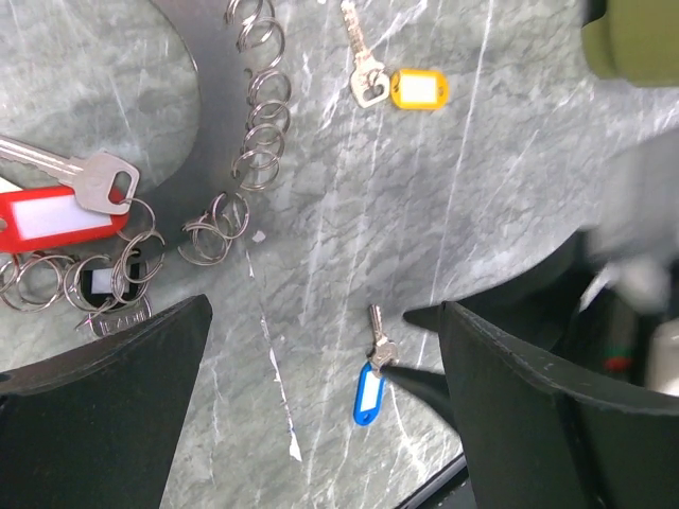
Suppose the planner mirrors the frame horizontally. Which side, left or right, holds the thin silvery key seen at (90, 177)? right
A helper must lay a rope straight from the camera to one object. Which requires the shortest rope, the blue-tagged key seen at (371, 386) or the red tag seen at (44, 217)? the red tag
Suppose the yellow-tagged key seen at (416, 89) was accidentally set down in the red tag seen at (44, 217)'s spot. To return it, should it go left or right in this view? right
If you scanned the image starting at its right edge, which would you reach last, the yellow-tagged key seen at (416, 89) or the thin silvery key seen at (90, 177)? the thin silvery key
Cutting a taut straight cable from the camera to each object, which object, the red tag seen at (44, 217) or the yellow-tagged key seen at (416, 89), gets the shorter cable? the red tag
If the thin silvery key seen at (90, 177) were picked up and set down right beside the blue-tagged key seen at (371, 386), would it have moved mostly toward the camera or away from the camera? away from the camera
